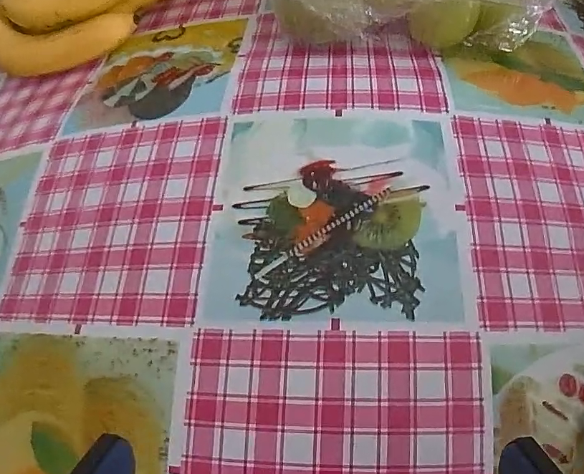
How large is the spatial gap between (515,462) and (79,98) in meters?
0.325

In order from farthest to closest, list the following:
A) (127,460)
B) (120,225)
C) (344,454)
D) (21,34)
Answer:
1. (21,34)
2. (120,225)
3. (344,454)
4. (127,460)

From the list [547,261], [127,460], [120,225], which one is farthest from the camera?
[120,225]

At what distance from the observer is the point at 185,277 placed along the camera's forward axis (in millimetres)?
198

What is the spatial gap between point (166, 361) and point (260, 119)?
138 mm

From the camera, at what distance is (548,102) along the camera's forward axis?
0.228 meters

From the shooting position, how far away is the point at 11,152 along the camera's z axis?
0.265 metres

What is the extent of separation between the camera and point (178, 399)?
0.559 feet

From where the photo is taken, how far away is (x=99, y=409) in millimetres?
171

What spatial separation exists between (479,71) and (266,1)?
0.175 metres

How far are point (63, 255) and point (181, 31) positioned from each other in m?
0.198

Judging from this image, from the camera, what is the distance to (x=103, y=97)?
27.5cm

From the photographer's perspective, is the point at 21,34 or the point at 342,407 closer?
the point at 342,407

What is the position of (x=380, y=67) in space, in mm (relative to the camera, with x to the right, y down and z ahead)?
(52, -105, 253)

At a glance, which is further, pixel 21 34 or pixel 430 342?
pixel 21 34

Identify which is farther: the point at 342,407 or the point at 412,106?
the point at 412,106

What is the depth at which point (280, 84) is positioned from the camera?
25.3cm

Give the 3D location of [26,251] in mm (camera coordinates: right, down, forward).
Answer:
(-154, 3, 222)

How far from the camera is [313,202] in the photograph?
0.210 meters

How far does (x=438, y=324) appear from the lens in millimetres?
172

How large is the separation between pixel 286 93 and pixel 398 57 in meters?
0.076

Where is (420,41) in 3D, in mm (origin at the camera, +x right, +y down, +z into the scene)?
(79, -128, 254)

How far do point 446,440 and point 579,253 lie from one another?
11.3 centimetres
